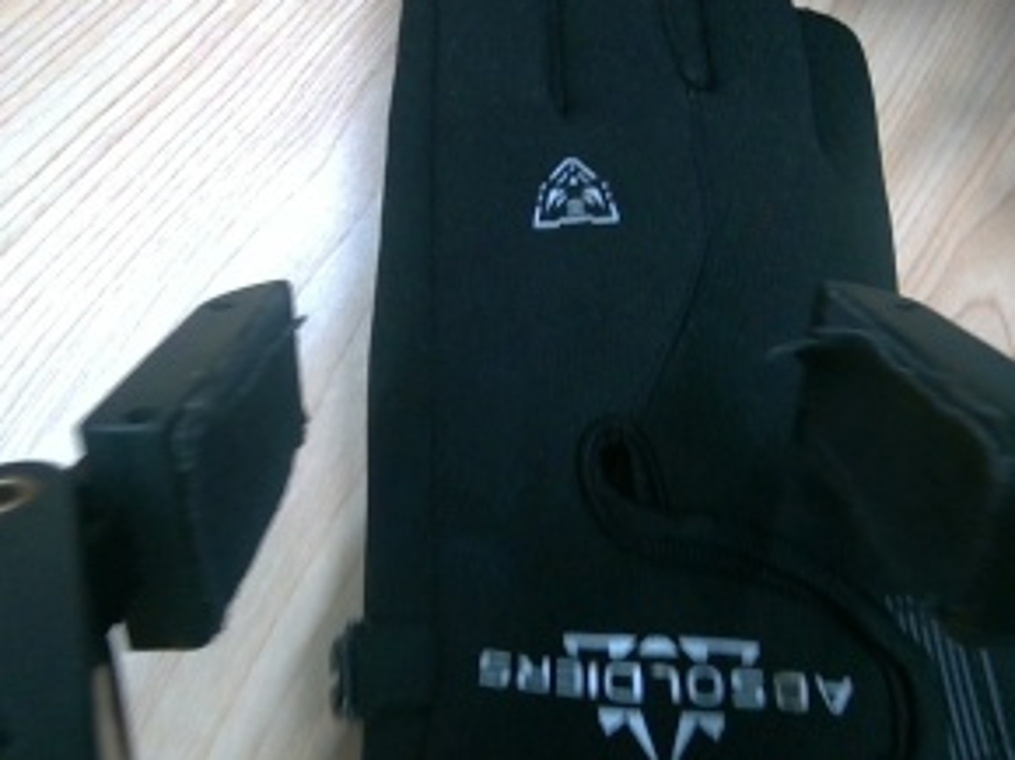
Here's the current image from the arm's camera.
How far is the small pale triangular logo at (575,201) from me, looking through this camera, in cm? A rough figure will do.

Somewhere near 13 cm.

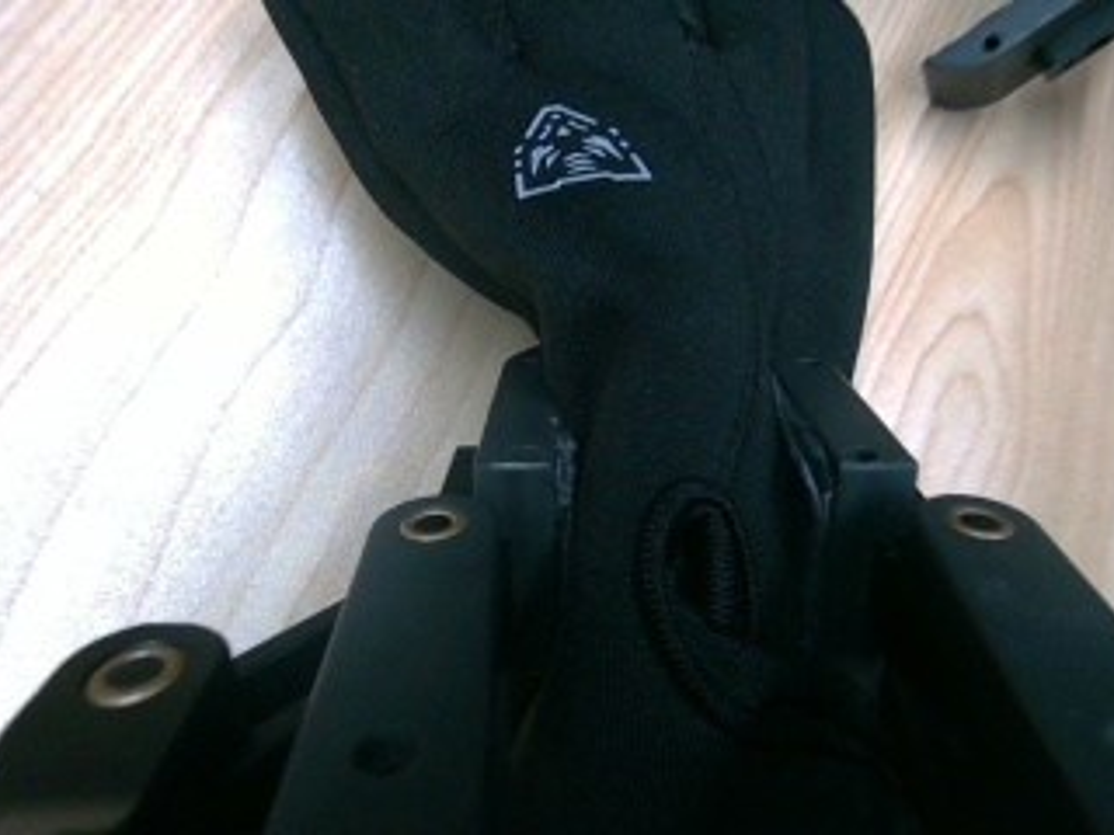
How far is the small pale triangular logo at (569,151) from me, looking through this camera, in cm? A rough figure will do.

Somewhere near 10 cm.

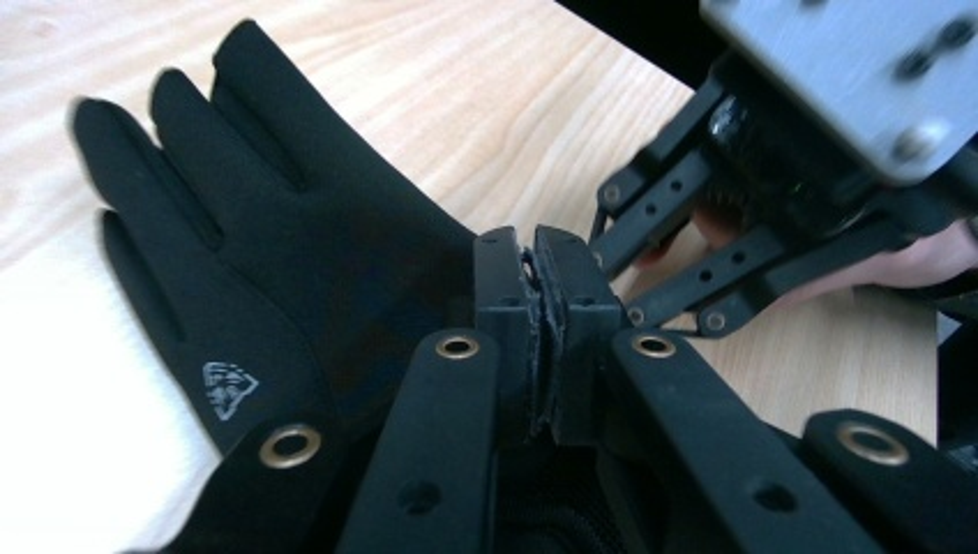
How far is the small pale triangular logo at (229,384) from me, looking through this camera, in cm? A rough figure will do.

Somewhere near 15 cm.

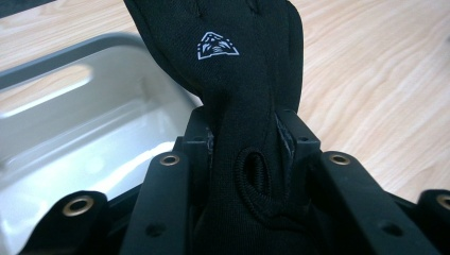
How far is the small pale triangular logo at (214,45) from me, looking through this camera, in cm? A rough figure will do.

Somewhere near 10 cm.

